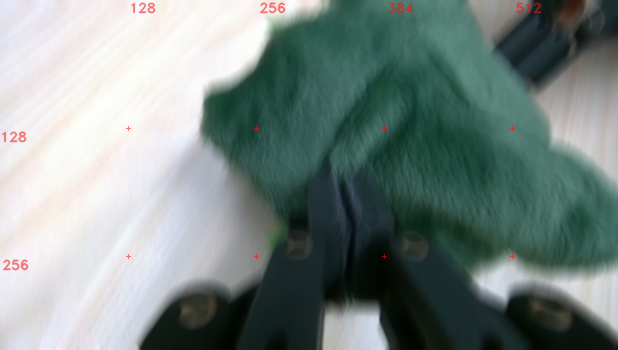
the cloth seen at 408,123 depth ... 11.0 centimetres
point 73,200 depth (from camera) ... 13.6 centimetres
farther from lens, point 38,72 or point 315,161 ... point 38,72
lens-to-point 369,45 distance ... 11.2 centimetres
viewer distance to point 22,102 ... 15.2 centimetres
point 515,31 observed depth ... 14.1 centimetres
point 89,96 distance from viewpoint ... 15.8 centimetres
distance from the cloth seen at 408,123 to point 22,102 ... 18.0 centimetres
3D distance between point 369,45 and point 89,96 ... 13.9 centimetres
